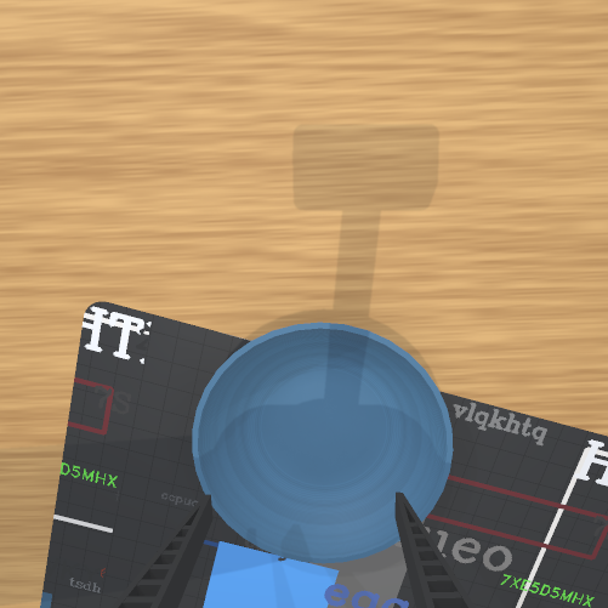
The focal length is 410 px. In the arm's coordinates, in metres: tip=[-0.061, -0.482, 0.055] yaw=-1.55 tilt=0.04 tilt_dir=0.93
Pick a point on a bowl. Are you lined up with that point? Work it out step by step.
Bowl: pixel (320, 442)
Going straight down, the gripper lands at: (312, 442)
Offset right in the picture: about 0.005 m
Offset up in the picture: about 0.000 m
Picture right, in the arm's axes = (cos(yaw), sin(yaw)) = (cos(-1.55), sin(-1.55)) = (0.021, -1.000)
Picture up, in the arm's axes = (-sin(yaw), cos(yaw)) = (1.000, 0.021)
Move = offset right * picture right + offset up * picture up = 0.005 * (0.021, -1.000) + 0.000 * (1.000, 0.021) = (0.000, -0.005) m
Goal = tip + move = (-0.061, -0.482) + (0.000, -0.005) = (-0.061, -0.487) m
Distance to move = sqrt(0.000^2 + (-0.005)^2) = 0.005 m
Lined up (within 0.02 m)? 0.005 < 0.02, so yes
